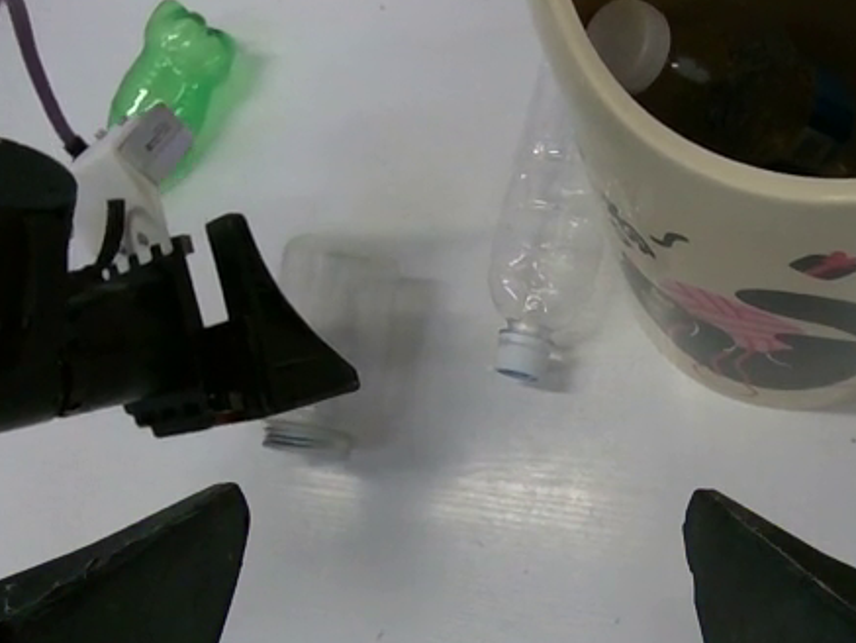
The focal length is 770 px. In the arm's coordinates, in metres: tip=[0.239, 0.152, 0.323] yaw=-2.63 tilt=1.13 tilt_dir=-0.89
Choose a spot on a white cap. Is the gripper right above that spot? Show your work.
White cap: at (523, 353)
Where the gripper would land: (660, 559)
Error right in the image ≈ -0.064 m
Error up in the image ≈ 0.111 m
Image right, in the arm's axes = (cos(yaw), sin(yaw)) = (cos(-2.63), sin(-2.63)) = (-0.872, -0.490)
Image up, in the arm's axes = (-sin(yaw), cos(yaw)) = (0.490, -0.872)
Move = error right × image right + error up × image up = -0.064 × (-0.872, -0.490) + 0.111 × (0.490, -0.872) = (0.110, -0.065) m
New position = tip + move = (0.239, 0.152) + (0.110, -0.065) = (0.349, 0.087) m
Length of the move = √(0.110² + (-0.065)²) = 0.128 m
Lined up (within 0.02 m)? 0.128 ≥ 0.02, so no
